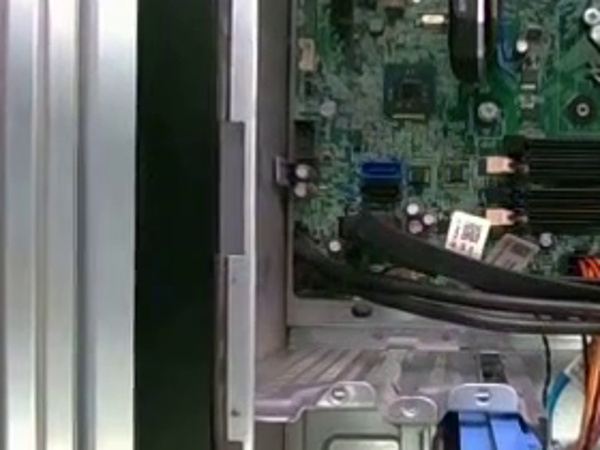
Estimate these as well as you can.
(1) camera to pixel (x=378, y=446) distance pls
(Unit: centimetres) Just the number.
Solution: 36.2
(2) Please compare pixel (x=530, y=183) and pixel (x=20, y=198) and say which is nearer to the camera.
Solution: pixel (x=530, y=183)
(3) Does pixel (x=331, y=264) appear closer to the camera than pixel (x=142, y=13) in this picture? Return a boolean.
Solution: false
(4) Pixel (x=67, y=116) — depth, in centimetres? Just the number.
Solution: 39.8
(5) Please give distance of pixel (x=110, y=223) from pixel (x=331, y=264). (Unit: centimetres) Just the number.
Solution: 12.4
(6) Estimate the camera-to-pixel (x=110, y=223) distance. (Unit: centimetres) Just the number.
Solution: 39.3
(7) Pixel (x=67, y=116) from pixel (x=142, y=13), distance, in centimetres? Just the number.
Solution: 20.2
